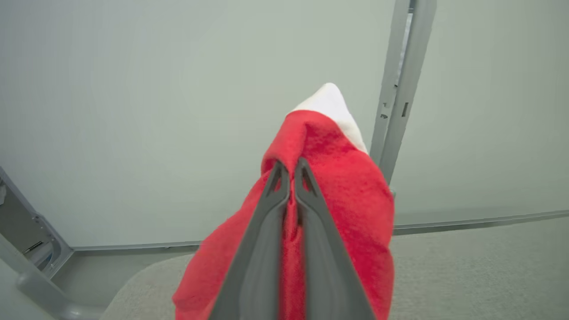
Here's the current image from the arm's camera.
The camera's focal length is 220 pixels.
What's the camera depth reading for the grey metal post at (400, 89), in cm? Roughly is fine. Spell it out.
forty-seven centimetres
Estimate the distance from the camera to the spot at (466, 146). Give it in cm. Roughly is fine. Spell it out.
fifty-four centimetres
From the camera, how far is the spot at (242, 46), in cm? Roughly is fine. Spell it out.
forty-two centimetres
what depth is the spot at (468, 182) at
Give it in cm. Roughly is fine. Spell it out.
sixty centimetres
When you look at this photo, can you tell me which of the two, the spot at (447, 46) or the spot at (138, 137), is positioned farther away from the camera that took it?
the spot at (138, 137)
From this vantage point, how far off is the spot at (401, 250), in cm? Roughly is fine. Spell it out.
thirty-three centimetres
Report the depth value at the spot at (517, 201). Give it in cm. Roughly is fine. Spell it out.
sixty-four centimetres
